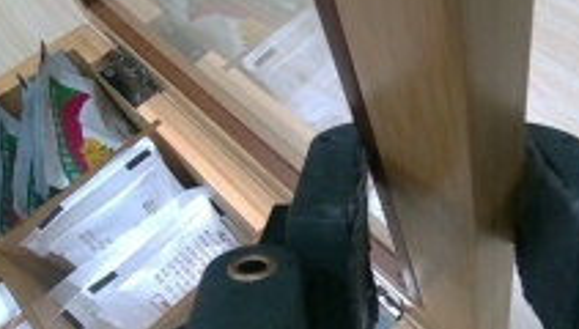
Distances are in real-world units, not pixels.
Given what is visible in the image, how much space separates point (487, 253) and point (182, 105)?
6.51 inches

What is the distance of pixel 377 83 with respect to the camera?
0.079 metres

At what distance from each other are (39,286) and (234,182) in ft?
0.243

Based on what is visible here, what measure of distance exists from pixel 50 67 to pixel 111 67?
0.079 ft

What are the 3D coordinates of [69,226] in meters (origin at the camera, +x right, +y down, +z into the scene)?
(-0.078, 0.022, 0.232)

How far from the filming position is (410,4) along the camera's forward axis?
0.062 metres

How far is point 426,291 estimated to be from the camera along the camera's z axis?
0.139m

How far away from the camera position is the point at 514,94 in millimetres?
74

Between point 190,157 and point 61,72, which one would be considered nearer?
point 190,157

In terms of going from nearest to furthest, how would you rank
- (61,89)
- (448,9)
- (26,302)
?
1. (448,9)
2. (26,302)
3. (61,89)

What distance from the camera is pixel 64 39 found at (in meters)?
0.281

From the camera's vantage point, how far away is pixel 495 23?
0.207ft

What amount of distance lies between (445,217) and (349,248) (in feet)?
0.078

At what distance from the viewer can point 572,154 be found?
8.4cm

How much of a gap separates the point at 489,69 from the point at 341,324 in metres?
0.037

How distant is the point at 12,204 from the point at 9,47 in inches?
8.25

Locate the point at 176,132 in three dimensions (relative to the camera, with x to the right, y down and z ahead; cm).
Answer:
(-4.1, -1.2, 23.4)

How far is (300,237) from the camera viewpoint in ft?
0.246

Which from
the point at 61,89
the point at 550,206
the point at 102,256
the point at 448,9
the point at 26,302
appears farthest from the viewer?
the point at 61,89

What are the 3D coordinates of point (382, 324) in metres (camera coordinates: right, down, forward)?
(0.028, 0.047, 0.174)

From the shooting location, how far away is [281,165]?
207 millimetres

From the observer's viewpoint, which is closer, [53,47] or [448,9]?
[448,9]

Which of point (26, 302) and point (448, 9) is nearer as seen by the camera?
point (448, 9)
